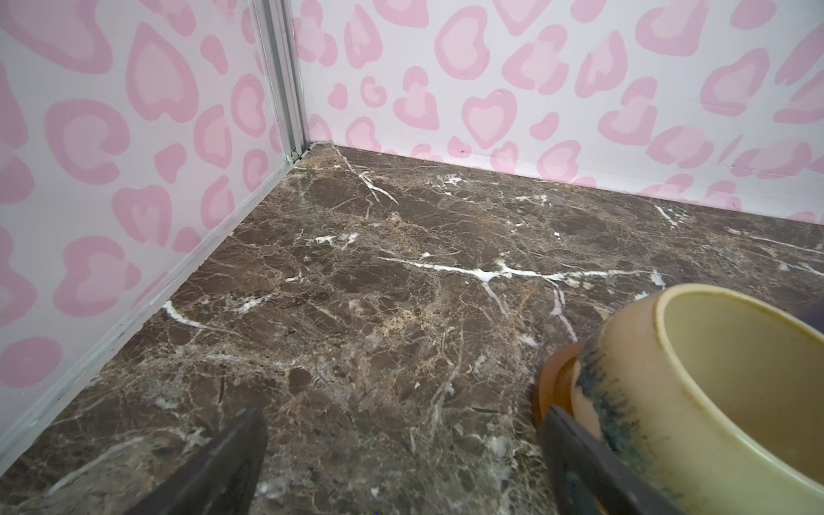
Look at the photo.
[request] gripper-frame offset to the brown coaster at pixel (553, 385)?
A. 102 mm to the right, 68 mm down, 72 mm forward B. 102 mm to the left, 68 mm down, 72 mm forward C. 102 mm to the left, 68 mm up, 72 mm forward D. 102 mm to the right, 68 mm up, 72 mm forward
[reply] A.
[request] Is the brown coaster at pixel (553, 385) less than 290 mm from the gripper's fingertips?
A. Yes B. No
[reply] A.
